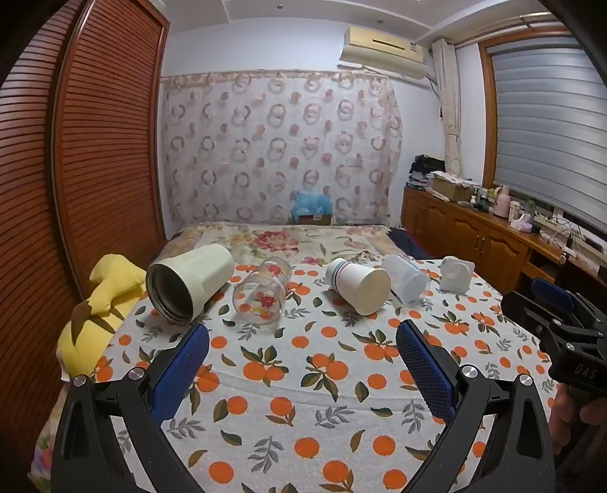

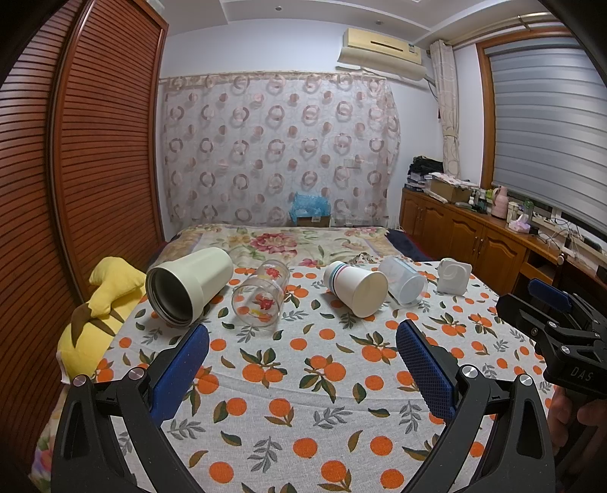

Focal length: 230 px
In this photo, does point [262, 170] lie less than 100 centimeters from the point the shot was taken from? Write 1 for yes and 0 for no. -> 0
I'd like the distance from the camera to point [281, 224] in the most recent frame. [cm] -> Roughly 225.8 centimeters
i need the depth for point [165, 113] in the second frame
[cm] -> Roughly 163.4 centimeters
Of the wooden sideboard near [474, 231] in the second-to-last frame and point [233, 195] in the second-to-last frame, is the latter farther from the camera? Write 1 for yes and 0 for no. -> 1
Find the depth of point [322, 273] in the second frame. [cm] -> Roughly 44.7 centimeters
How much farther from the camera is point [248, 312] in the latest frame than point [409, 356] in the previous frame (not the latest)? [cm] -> 23.4 centimeters
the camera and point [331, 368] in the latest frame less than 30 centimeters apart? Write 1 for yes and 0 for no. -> 1
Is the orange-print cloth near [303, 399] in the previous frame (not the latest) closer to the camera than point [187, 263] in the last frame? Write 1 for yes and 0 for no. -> 1
